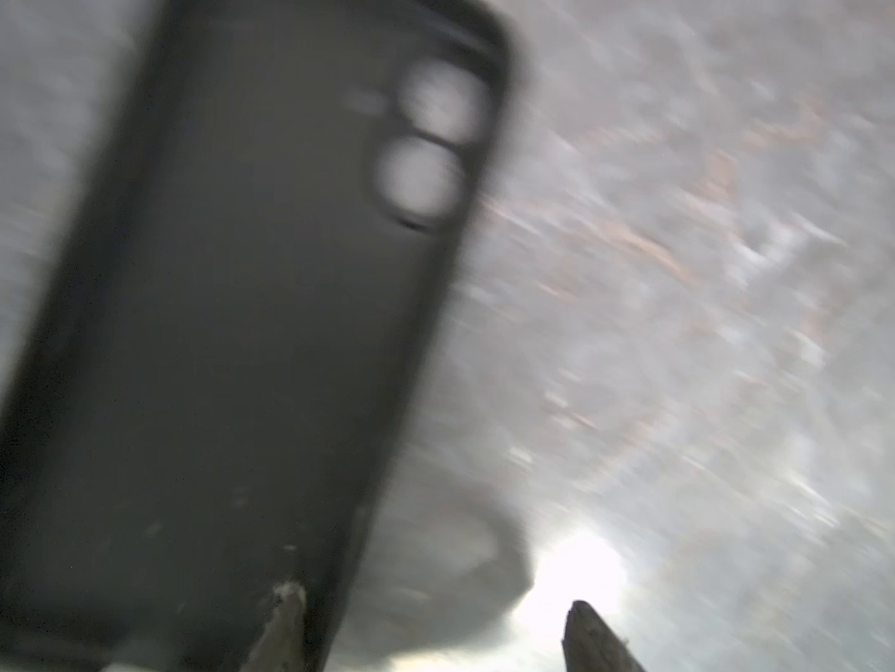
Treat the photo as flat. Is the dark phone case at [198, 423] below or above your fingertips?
above

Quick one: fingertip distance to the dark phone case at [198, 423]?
6.5 cm

